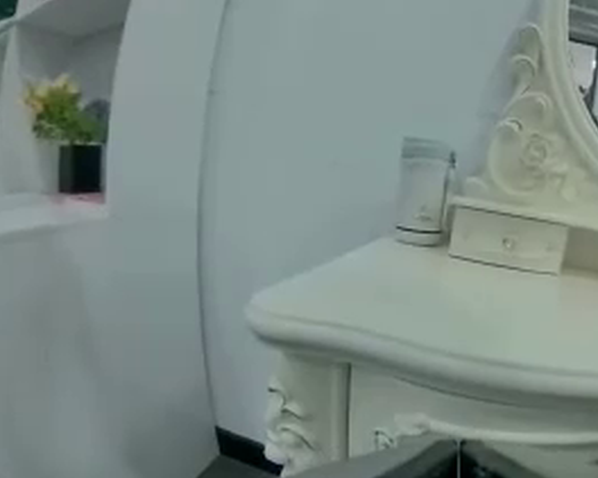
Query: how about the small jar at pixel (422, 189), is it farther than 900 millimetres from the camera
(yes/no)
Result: No.
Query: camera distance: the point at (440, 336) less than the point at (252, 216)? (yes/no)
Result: Yes.
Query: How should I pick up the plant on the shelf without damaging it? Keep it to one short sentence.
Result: Hold it by the dark pot rather than by the leaves or flowers.
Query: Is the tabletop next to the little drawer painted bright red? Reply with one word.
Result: No
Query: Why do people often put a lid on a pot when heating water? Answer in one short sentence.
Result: A lid traps heat, so the water boils faster.
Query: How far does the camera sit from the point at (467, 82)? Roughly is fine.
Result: 551 millimetres.
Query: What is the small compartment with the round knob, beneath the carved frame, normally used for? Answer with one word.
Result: Storage
